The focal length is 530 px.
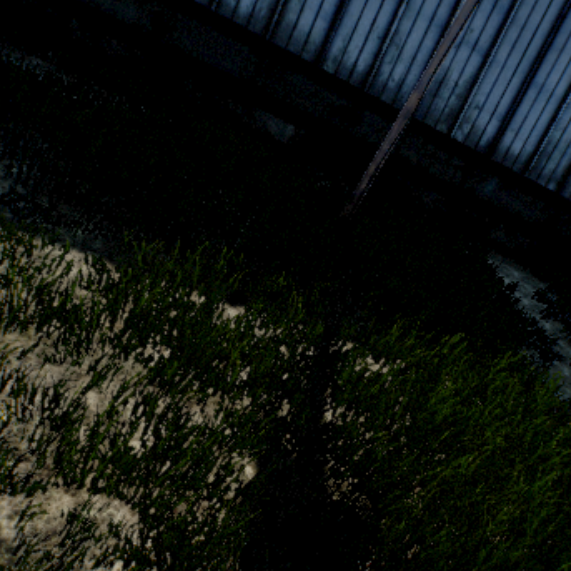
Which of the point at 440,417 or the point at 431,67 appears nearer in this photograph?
the point at 440,417

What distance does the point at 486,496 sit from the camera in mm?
5160

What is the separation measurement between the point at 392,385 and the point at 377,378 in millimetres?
375

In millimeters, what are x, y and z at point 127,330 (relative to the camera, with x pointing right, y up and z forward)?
(-1490, -433, 5001)

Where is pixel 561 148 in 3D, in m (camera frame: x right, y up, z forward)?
(8.37, 4.11, 16.26)

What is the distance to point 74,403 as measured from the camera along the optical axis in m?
3.85

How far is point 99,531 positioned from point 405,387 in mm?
3850

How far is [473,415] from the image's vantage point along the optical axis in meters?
6.39

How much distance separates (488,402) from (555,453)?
0.97 m

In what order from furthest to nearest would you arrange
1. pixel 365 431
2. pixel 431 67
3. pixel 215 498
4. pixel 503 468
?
pixel 431 67, pixel 503 468, pixel 365 431, pixel 215 498

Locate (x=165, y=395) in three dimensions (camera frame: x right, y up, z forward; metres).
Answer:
(-1.04, -0.96, 4.61)

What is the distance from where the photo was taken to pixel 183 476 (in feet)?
13.0

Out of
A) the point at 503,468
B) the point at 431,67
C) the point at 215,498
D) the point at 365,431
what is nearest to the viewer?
the point at 215,498

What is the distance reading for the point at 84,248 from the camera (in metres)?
6.11

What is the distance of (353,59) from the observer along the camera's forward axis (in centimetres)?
1396

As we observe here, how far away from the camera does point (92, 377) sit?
4.48 meters

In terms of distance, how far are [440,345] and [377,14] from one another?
9.77 m

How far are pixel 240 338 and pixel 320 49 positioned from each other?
33.7 feet

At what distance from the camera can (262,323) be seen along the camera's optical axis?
20.6 ft

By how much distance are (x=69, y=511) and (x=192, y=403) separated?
159 centimetres

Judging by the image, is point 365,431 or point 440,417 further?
point 440,417

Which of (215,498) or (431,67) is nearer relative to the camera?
(215,498)

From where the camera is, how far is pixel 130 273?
17.7ft
